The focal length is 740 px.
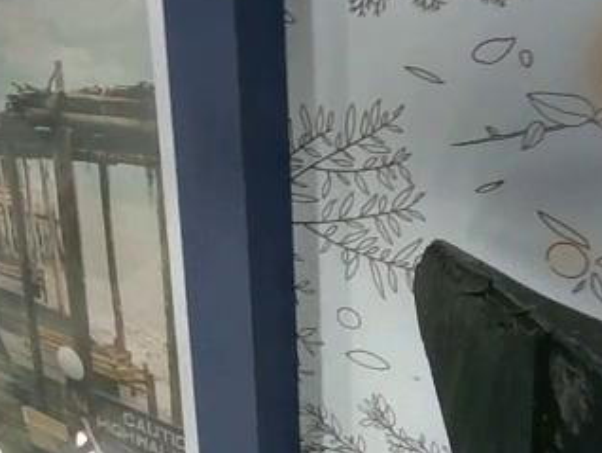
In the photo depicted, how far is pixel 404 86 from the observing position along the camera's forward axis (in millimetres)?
161

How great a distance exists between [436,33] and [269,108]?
41 millimetres

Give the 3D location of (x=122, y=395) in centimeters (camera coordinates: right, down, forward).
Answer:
(-5.5, 5.2, 22.8)

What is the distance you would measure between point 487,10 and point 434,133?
2.8cm

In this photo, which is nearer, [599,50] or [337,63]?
[599,50]

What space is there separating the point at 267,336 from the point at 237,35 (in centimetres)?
7.5

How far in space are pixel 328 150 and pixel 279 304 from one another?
41mm

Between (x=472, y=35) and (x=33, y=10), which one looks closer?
(x=472, y=35)

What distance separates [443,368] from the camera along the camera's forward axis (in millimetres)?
139

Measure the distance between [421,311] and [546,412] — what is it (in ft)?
0.18

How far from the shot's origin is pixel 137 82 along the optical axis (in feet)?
0.61

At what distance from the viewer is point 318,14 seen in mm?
166

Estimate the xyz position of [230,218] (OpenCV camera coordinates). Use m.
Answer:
(-0.017, -0.002, 0.178)

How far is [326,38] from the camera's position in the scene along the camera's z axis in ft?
0.55

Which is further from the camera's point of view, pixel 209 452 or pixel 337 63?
pixel 209 452

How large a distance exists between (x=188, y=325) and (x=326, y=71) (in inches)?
3.11

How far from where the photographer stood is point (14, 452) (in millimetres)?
276

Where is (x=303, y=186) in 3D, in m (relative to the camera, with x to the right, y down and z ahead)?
(0.000, -0.010, 0.183)

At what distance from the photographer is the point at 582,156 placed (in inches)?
5.78

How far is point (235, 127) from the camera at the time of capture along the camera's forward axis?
16.8 cm

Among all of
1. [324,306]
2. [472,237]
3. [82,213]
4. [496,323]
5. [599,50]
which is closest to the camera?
[496,323]

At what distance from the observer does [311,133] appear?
17.7cm

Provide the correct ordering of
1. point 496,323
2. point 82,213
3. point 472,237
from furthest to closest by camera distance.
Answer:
point 82,213, point 472,237, point 496,323
